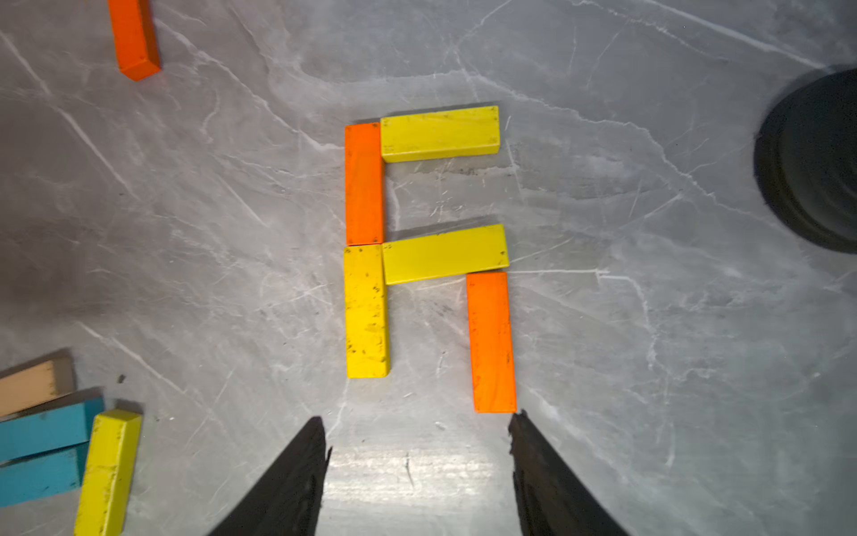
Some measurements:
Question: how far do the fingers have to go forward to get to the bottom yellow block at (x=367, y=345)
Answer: 4.3 inches

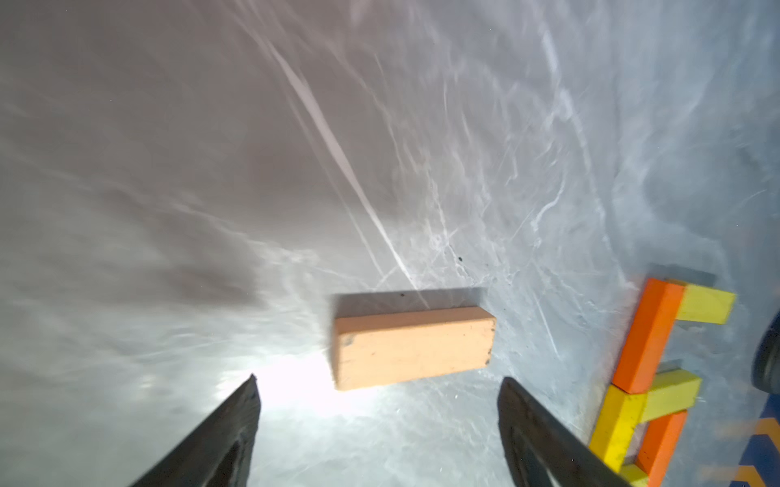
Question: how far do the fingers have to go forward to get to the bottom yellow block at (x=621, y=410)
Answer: 3.1 inches

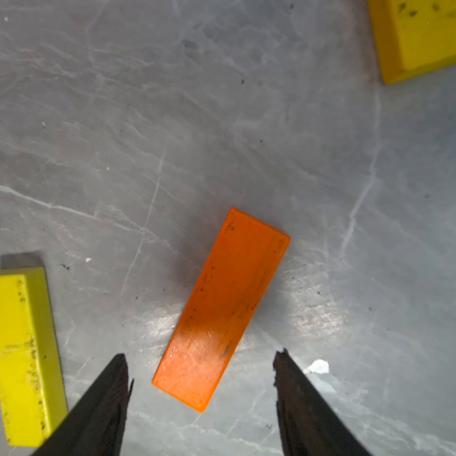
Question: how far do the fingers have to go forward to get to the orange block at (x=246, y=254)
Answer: 1.2 inches

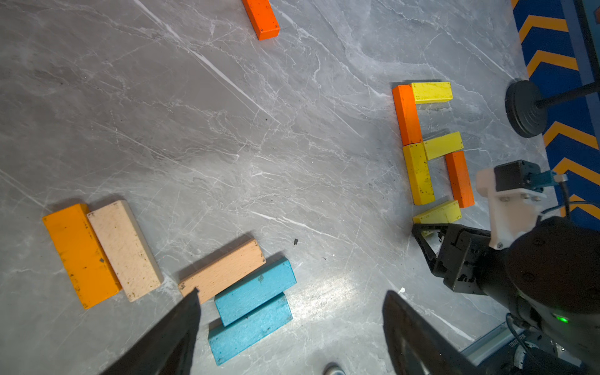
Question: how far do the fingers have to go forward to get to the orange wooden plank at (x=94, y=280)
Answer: 2.9 inches

